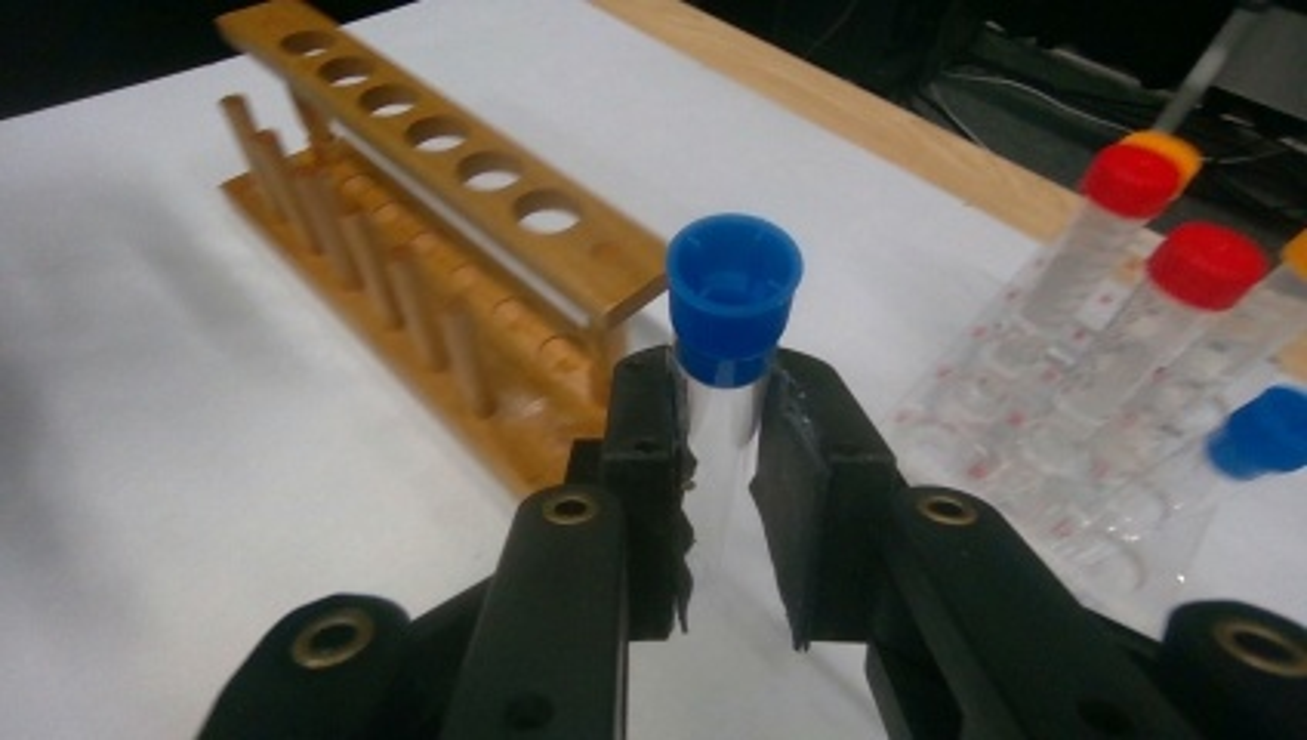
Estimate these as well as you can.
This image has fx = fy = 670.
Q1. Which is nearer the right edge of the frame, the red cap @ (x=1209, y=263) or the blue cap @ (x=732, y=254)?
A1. the red cap

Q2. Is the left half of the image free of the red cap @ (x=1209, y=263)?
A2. yes

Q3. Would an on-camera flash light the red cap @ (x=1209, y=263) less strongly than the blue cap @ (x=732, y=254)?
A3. yes

